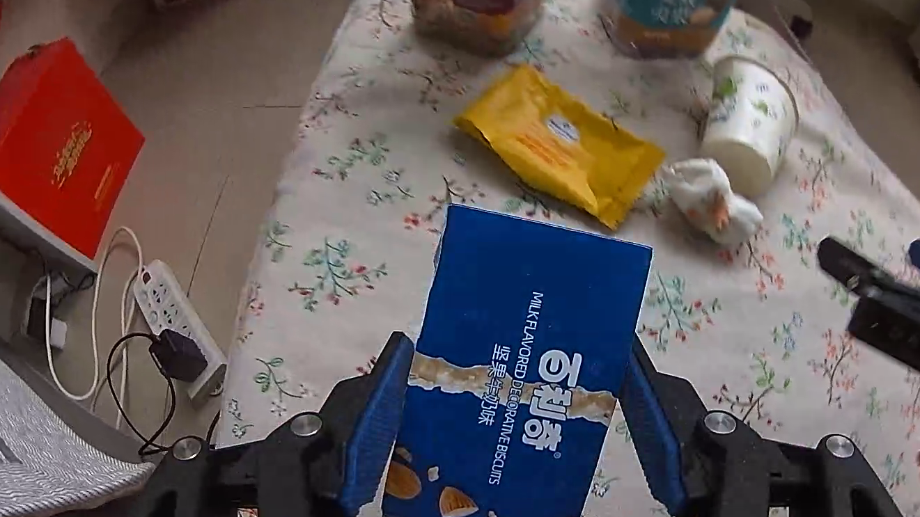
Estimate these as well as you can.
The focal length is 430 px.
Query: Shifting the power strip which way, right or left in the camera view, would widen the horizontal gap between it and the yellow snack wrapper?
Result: left
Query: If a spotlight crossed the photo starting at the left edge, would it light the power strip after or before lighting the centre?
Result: before
